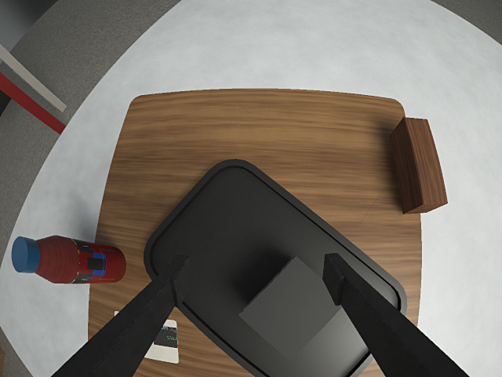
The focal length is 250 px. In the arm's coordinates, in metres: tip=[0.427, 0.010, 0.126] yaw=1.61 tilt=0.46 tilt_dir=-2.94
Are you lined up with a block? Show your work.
Block: at (291, 308)
Going straight down, the gripper lands at: (267, 266)
Gap right in the picture: about 0.021 m
Gap up in the picture: about -0.034 m
Picture right, in the arm's axes = (cos(yaw), sin(yaw)) = (cos(1.61), sin(1.61)) = (-0.039, 0.999)
Picture up, in the arm's axes = (-sin(yaw), cos(yaw)) = (-0.999, -0.039)
Move = gap right * picture right + gap up * picture up = 0.021 * (-0.039, 0.999) + (-0.034) * (-0.999, -0.039) = (0.033, 0.022) m
Goal = tip + move = (0.427, 0.010) + (0.033, 0.022) = (0.460, 0.032) m
Length of the move = sqrt(0.033^2 + 0.022^2) = 0.040 m
Lined up (within 0.02 m)? 0.040 >= 0.02, so no
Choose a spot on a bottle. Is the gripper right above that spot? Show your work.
Bottle: at (68, 260)
Going straight down, the gripper lands at: (267, 266)
Gap right in the picture: about -0.168 m
Gap up in the picture: about -0.004 m
Picture right, in the arm's axes = (cos(yaw), sin(yaw)) = (cos(1.61), sin(1.61)) = (-0.039, 0.999)
Picture up, in the arm's axes = (-sin(yaw), cos(yaw)) = (-0.999, -0.039)
Move = gap right * picture right + gap up * picture up = -0.168 * (-0.039, 0.999) + (-0.004) * (-0.999, -0.039) = (0.011, -0.168) m
Goal = tip + move = (0.427, 0.010) + (0.011, -0.168) = (0.438, -0.158) m
Length of the move = sqrt(0.011^2 + (-0.168)^2) = 0.168 m
Lined up (within 0.02 m)? 0.168 >= 0.02, so no
